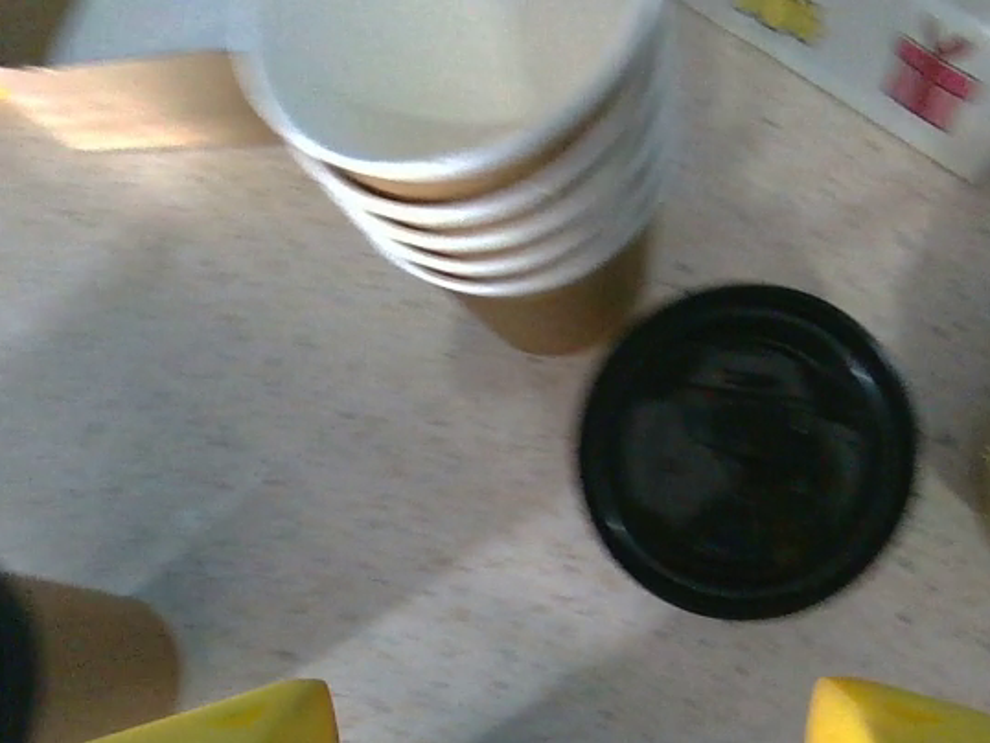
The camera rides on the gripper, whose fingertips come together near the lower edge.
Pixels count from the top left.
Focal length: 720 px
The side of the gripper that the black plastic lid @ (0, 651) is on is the left.
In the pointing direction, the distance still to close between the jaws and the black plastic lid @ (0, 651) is 3 in.
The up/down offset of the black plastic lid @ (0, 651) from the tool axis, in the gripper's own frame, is 2 in down.
